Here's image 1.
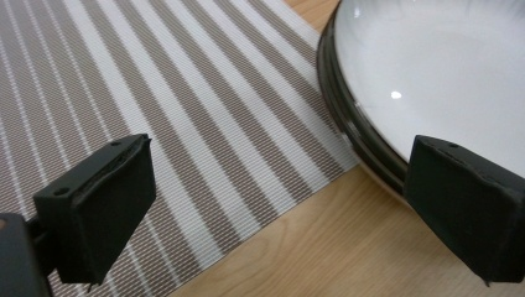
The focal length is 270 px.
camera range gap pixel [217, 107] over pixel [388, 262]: 4.0cm
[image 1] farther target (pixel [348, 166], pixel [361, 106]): pixel [348, 166]
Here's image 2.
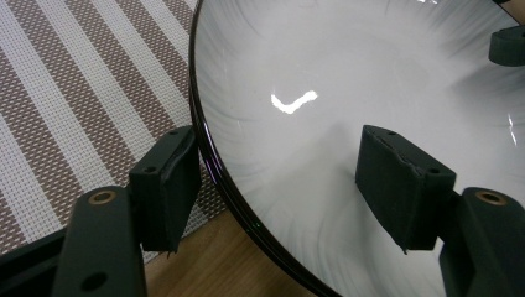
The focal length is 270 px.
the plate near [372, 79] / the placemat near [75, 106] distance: 14.8cm
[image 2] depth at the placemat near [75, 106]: 11.8cm
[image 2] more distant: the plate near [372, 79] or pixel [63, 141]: the plate near [372, 79]
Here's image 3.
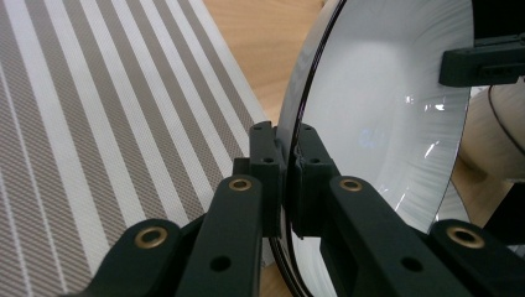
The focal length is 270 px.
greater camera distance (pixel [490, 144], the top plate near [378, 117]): pixel [490, 144]
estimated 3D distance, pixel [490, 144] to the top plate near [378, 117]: 18.2cm
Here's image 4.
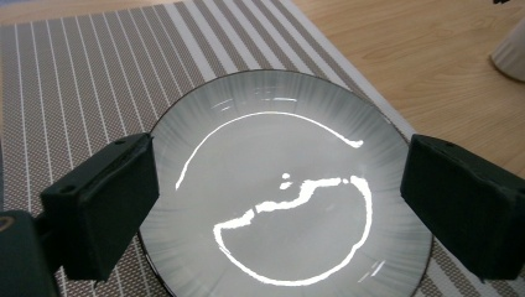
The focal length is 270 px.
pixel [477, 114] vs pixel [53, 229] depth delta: 19.9cm
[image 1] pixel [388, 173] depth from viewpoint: 10.8cm
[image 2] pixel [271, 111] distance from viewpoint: 11.0cm
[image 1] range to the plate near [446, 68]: 17.2cm
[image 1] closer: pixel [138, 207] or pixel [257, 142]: pixel [138, 207]
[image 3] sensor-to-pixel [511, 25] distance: 17.5cm
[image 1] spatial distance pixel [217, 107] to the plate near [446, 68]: 15.0cm
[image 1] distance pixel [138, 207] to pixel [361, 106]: 9.7cm
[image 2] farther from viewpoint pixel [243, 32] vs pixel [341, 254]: pixel [243, 32]
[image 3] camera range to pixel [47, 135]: 15.9cm
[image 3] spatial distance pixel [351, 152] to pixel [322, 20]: 9.5cm
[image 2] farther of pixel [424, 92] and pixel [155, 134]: pixel [424, 92]
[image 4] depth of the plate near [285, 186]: 19.0cm
